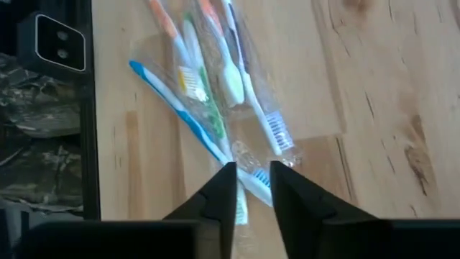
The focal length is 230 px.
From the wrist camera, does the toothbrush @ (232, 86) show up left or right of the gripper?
left
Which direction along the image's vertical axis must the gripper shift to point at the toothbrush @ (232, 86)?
up
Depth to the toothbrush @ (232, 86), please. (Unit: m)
about 0.182 m
